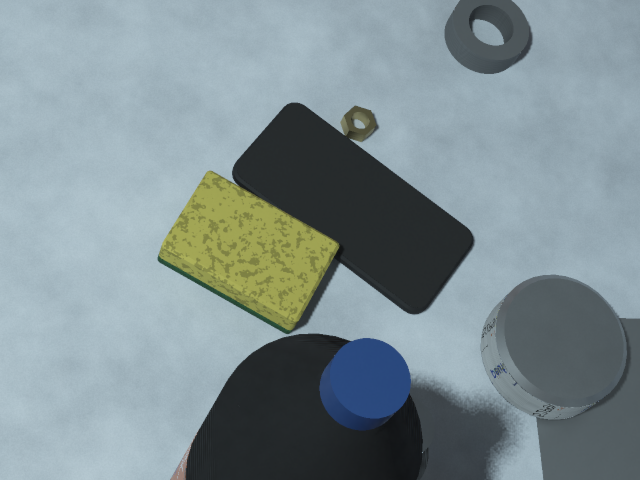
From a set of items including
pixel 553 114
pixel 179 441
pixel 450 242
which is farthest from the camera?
pixel 553 114

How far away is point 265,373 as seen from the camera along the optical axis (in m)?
0.541

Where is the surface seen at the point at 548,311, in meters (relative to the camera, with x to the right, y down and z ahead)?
(0.139, 0.043, 0.832)

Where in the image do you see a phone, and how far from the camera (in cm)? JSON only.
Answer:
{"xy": [355, 206], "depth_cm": 86.1}

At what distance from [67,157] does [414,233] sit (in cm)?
22.0

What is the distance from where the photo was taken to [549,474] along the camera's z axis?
2.719 ft

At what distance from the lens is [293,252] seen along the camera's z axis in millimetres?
819

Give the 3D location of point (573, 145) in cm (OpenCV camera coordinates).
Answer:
(17.2, -6.4, 92.7)

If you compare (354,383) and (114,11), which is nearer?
(354,383)

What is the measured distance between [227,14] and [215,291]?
198 mm

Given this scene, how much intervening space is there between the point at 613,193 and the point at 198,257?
0.969 feet

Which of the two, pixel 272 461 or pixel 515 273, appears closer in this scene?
pixel 272 461

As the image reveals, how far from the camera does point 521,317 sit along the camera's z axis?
2.711ft

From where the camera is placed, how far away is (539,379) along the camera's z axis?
32.00 inches

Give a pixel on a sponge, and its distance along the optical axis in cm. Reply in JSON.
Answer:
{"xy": [248, 252], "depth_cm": 81.2}

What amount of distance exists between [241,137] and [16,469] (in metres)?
0.252

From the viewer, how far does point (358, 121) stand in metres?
0.895

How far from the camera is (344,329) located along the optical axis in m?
0.835

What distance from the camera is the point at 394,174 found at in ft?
2.875
